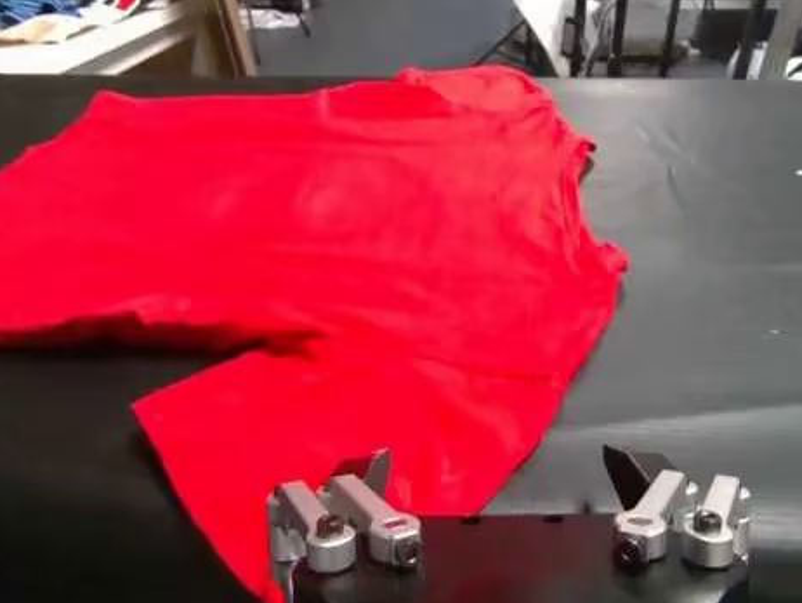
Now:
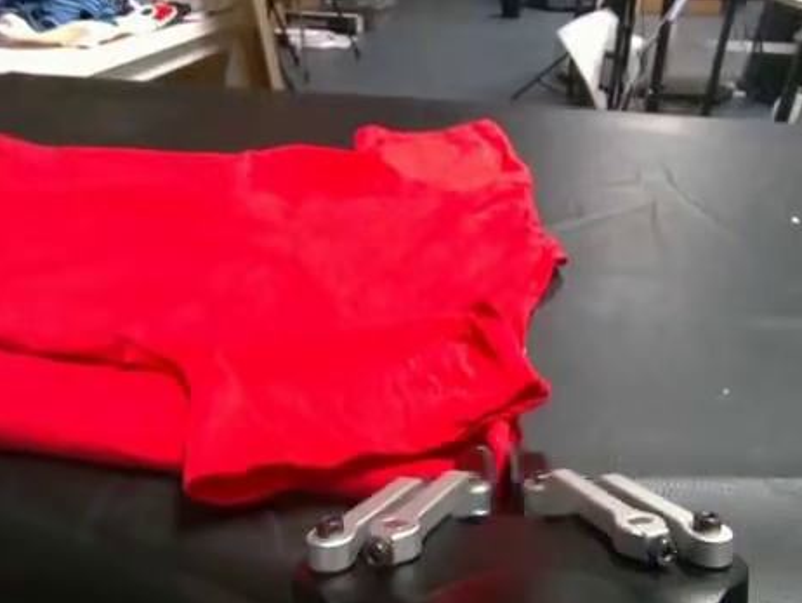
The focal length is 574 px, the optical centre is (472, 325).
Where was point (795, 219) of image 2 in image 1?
[799, 171]
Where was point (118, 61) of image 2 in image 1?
[90, 55]
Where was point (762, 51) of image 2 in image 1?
[714, 8]
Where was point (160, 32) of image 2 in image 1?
[126, 22]
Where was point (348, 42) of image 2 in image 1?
[296, 21]
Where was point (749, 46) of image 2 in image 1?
[700, 3]
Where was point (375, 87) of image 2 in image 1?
[330, 66]
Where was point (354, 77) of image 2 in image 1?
[308, 57]
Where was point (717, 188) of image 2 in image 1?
[724, 147]
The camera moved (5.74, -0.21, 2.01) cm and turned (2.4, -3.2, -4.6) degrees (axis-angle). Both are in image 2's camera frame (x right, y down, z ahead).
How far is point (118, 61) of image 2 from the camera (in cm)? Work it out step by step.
Match in image 1: (90, 55)
Lens distortion: small
With the camera's turn undone = (90, 55) rotated by (-2.4, 3.2, 4.6) degrees = (162, 65)
Shift in x = 162 - 118 = 44 px
Pixels from centre = 162 - 472 = -310 px
Depth = (focal length * move right - pixels from centre * move ahead) / shift = (574 * 5.74 - (-310) * 2.01) / 44 = (3294.76 - (-623.1)) / 44 = 3917.86 / 44 = 89.0 cm
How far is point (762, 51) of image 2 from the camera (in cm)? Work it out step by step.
Match in image 1: (714, 8)
Lens distortion: small
With the camera's turn undone = (714, 8) rotated by (-2.4, 3.2, 4.6) degrees = (771, 52)
Shift in x = 771 - 762 = 9 px, too small to triangulate
Depth ≈ 329.7 cm
